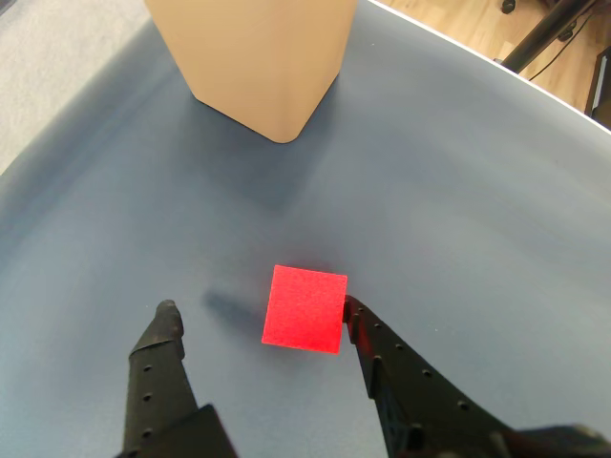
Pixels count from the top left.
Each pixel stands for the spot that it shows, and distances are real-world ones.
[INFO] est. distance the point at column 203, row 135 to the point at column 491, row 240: 20.7 centimetres
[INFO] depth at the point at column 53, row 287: 14.0 centimetres
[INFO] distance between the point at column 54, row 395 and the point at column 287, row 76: 21.3 centimetres
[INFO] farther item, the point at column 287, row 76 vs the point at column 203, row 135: the point at column 203, row 135
